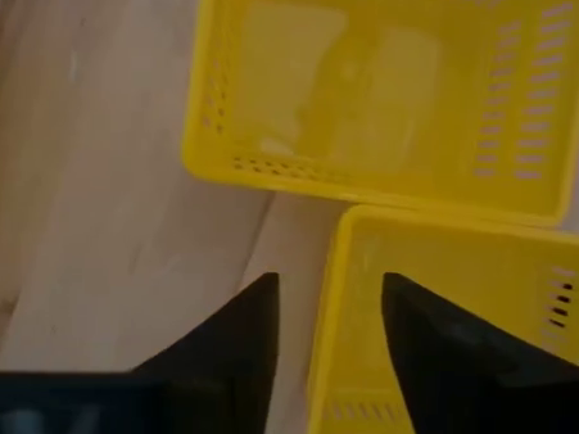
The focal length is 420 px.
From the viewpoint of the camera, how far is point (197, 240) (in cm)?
19.9

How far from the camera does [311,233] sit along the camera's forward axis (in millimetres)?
210

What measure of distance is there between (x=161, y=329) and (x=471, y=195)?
0.537 ft

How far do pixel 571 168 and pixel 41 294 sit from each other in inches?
8.98

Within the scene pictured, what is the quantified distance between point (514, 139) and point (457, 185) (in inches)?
1.42

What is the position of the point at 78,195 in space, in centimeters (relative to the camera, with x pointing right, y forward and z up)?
(-9.3, 18.5, 0.9)

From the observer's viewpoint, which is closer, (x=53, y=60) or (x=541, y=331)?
(x=53, y=60)

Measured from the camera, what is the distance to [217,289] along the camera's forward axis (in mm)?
203

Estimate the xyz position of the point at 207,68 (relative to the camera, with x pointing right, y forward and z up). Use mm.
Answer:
(-27, 139, 49)

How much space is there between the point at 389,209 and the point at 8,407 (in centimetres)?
13.0

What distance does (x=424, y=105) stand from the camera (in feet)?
0.699

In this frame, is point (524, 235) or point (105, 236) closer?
point (524, 235)

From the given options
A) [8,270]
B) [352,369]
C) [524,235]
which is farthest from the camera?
[352,369]

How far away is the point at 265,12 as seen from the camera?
19.2 centimetres

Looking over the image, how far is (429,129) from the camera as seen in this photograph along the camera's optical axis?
214 millimetres

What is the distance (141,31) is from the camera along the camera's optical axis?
0.185m

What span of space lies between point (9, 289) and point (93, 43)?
11.3 cm

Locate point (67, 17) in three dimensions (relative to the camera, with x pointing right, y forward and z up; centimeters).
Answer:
(-9.4, 17.8, 8.5)

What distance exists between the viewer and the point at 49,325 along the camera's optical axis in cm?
18.8

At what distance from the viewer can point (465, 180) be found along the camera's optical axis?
20.9 centimetres

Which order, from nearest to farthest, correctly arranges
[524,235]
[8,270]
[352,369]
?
[524,235]
[8,270]
[352,369]

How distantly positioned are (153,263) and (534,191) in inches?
6.72
